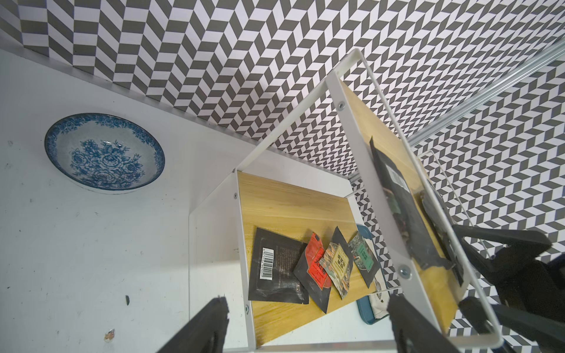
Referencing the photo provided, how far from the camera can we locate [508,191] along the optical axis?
0.614 metres

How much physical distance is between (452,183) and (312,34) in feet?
2.232

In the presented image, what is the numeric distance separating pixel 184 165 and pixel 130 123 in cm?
11.4

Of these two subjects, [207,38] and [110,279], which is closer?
[110,279]

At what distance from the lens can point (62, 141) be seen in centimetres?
25.6

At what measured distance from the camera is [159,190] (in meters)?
0.350

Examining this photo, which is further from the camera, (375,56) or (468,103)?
(468,103)

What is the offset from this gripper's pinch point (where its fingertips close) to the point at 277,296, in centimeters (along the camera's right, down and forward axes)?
(-2.2, 7.3, 14.2)

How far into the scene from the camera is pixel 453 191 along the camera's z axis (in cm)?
70.8

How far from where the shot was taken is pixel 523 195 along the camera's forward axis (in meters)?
0.589

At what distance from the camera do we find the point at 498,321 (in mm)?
141

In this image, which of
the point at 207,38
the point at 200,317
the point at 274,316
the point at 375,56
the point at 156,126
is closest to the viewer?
the point at 200,317

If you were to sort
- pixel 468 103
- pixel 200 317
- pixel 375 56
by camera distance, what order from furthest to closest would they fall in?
pixel 468 103, pixel 375 56, pixel 200 317

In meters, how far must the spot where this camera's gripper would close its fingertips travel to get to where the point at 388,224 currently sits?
0.075

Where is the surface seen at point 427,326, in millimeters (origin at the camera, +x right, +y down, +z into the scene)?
(46, 46, 69)

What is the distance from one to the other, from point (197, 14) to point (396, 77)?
484 mm

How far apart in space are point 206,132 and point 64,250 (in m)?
0.300

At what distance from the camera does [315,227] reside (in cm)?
34.4

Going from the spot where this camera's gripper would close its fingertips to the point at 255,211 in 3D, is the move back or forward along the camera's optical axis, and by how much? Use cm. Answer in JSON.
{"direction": "forward", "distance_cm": 17.3}

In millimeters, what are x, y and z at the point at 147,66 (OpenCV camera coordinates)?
(-273, -209, 362)

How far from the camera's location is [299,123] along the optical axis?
588 mm

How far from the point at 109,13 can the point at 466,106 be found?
96.9 cm

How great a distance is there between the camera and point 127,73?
363mm

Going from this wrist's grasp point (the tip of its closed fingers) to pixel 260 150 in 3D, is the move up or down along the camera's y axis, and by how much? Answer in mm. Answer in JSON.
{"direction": "up", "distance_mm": 93}

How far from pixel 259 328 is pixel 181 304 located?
0.566 feet

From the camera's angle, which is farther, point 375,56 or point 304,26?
point 375,56

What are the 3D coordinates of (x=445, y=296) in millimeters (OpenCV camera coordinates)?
(103, 71, 136)
